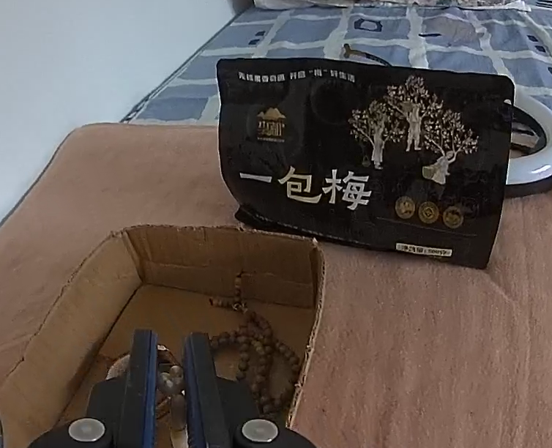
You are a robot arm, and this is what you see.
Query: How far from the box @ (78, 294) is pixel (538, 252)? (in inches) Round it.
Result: 15 inches
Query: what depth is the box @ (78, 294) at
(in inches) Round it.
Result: 12 inches
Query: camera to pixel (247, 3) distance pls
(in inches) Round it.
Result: 45 inches
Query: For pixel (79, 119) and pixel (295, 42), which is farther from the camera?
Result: Pixel (295, 42)
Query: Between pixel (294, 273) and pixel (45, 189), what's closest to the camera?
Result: Pixel (294, 273)
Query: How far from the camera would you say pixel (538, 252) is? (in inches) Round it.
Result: 14 inches
